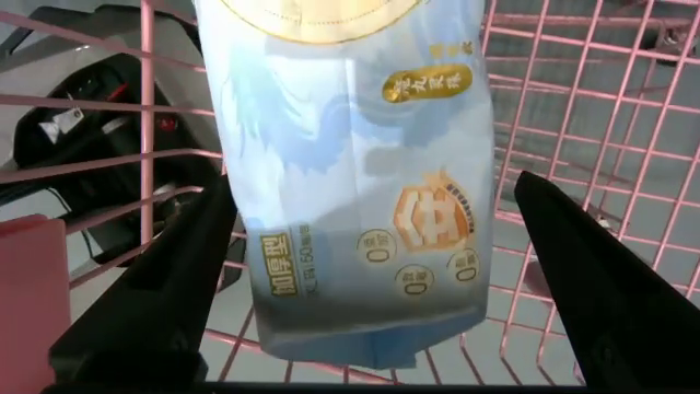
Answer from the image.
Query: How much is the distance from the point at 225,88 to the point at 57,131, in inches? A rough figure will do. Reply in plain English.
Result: Measured in 3D, the distance from the point at 225,88 to the point at 57,131 is 33 inches.
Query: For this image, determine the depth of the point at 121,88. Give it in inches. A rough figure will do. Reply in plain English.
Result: The camera depth at the point at 121,88 is 26 inches.
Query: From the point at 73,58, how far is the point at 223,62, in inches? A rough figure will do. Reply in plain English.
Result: The distance separating the point at 73,58 and the point at 223,62 is roughly 29 inches.
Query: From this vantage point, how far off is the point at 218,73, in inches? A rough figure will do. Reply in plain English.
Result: The camera sees the point at 218,73 at a depth of 4 inches.
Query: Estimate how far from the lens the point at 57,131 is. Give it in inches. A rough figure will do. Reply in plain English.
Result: From the viewpoint of this photo, the point at 57,131 is 28 inches away.
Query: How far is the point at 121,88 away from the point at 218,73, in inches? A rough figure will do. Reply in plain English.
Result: distance from the point at 121,88 to the point at 218,73 is roughly 28 inches
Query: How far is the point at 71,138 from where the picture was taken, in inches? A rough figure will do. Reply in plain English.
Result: The estimated depth of the point at 71,138 from the camera is 28 inches.
